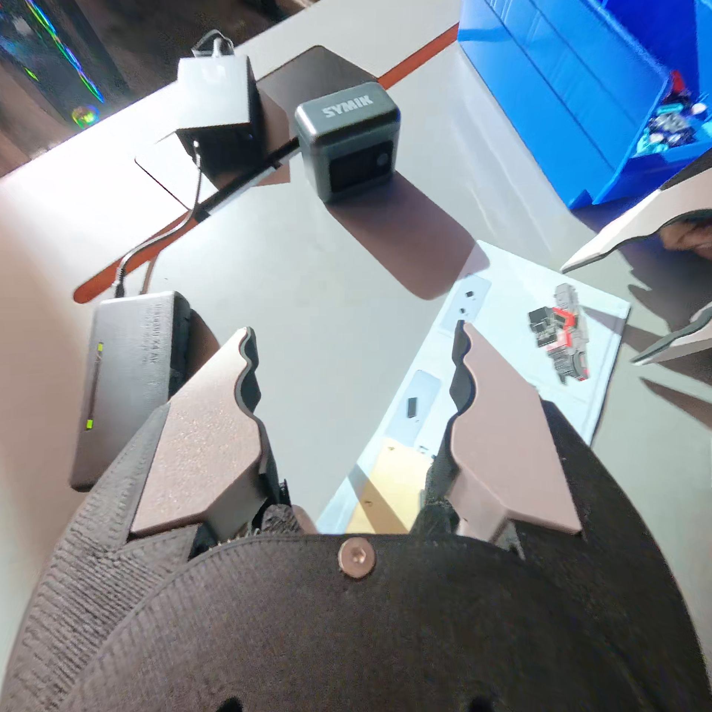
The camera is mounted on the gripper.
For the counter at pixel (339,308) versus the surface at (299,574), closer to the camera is the surface at (299,574).
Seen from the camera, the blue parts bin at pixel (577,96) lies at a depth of 225 mm.
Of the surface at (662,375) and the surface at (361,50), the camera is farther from the surface at (361,50).
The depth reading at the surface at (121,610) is 48 mm.
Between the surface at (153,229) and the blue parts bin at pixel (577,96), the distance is 357 mm.
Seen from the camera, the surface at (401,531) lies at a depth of 150 mm.
